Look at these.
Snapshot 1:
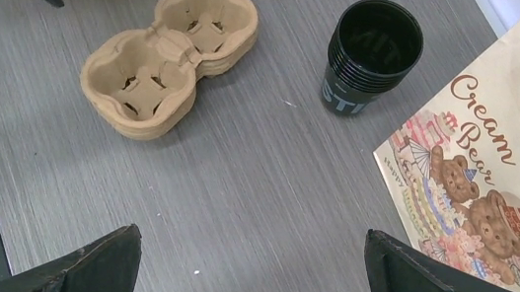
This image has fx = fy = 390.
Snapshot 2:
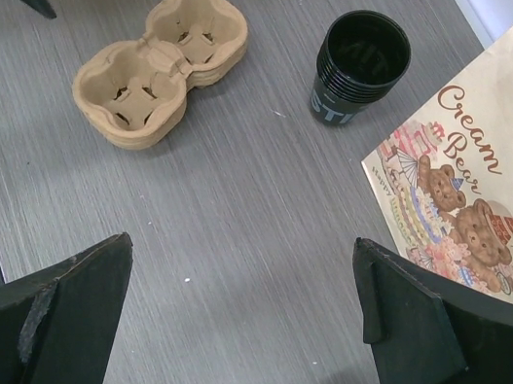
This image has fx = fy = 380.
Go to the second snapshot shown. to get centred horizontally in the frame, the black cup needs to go left.
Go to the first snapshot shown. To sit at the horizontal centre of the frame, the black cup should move left.
